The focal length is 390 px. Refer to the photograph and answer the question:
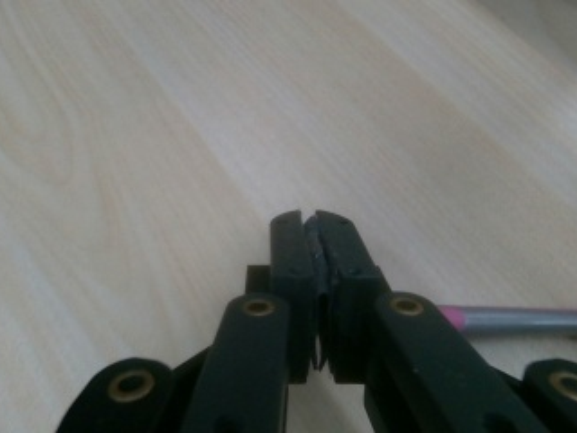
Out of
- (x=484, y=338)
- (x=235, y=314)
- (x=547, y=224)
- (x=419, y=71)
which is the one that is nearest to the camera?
(x=235, y=314)

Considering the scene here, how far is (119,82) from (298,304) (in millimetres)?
120

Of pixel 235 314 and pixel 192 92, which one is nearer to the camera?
pixel 235 314

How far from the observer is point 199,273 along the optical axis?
120 mm

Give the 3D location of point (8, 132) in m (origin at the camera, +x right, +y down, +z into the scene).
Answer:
(-0.104, -0.031, 0.139)

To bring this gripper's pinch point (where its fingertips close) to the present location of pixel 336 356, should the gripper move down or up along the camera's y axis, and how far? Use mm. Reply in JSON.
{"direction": "down", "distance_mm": 19}

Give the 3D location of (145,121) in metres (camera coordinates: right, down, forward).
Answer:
(-0.053, -0.035, 0.141)

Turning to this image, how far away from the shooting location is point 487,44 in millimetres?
157

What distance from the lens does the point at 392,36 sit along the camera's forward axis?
15.8 centimetres

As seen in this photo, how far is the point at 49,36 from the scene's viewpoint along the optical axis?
6.19 inches

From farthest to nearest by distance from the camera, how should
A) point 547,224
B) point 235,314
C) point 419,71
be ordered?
point 419,71, point 547,224, point 235,314

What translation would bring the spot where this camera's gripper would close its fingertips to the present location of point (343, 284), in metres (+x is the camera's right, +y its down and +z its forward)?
(0.007, 0.004, -0.037)

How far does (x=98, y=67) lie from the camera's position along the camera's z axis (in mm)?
151

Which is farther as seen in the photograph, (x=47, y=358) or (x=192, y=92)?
(x=192, y=92)

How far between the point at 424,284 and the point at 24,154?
14.4 cm

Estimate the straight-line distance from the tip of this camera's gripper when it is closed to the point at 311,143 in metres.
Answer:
0.044

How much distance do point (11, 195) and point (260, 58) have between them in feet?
0.339

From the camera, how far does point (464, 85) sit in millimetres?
149

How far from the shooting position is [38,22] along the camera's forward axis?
0.161 meters

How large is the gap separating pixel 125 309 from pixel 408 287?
8.6cm

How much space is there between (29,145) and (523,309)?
17.3 centimetres

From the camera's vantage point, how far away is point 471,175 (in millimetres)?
135

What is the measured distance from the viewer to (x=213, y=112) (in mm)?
143

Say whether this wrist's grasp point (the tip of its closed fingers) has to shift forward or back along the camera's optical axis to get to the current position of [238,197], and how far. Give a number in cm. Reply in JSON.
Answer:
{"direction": "forward", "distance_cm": 1.8}

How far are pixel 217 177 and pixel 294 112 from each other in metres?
0.038

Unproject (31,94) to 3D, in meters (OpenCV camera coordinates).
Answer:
(-0.099, -0.047, 0.146)

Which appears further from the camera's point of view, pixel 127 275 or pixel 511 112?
pixel 511 112
